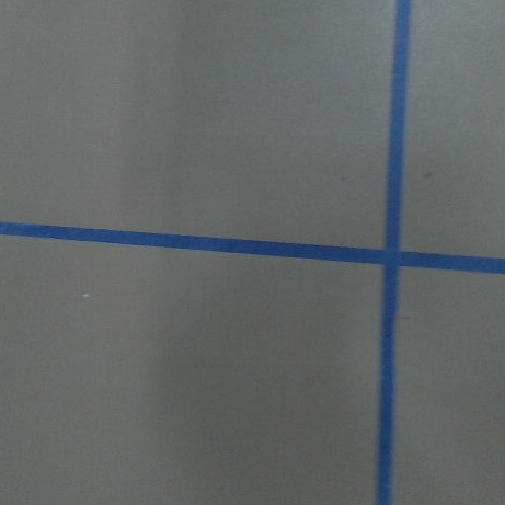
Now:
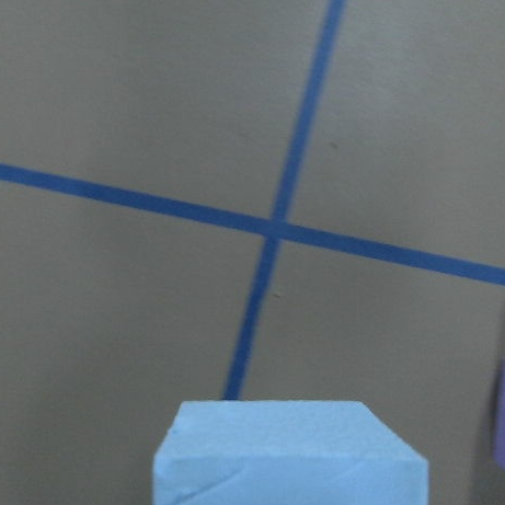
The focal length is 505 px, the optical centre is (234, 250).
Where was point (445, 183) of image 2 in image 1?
out of view
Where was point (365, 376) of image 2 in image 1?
out of view
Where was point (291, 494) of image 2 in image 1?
out of view
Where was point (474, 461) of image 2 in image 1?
out of view
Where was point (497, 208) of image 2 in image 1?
out of view
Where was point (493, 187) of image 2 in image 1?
out of view
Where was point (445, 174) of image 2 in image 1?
out of view
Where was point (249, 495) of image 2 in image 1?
out of view
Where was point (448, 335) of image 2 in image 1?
out of view
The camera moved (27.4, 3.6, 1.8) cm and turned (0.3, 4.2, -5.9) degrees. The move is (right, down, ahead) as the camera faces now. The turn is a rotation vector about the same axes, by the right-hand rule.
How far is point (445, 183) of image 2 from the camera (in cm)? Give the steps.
Same point in image 1: out of view, so can't triangulate
Depth by eye ≈ 29.4 cm
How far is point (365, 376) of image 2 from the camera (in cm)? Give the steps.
Same point in image 1: out of view, so can't triangulate
Depth by eye ≈ 29.0 cm
